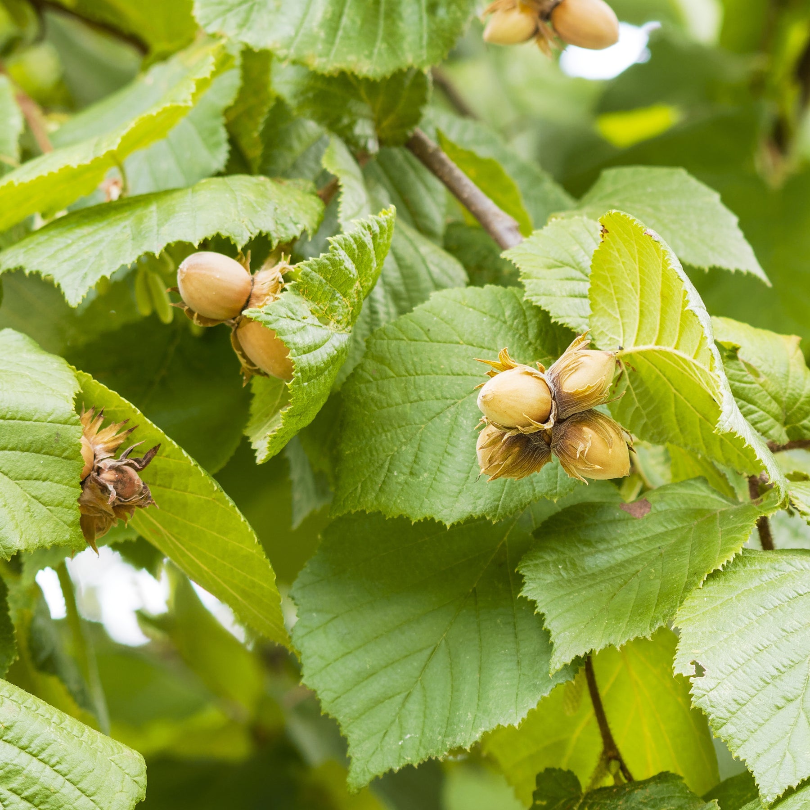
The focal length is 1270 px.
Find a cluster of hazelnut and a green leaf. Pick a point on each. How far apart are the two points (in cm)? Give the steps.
Cluster of hazelnut: pixel (551, 417), depth ≈ 30.8 cm
Green leaf: pixel (418, 636), depth ≈ 35.2 cm
Offset in the image plane ≈ 6.9 cm
Depth offset = 35.2 − 30.8 = 4.4 cm
Distance = √(offset in the image plane² + depth offset²) = √(6.9² + 4.4²) = 8.2 cm
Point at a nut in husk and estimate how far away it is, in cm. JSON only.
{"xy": [109, 476], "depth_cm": 32.3}
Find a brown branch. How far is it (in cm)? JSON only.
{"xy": [603, 723], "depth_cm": 36.2}
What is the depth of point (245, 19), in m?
0.389
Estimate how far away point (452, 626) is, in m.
0.352
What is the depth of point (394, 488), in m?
0.342
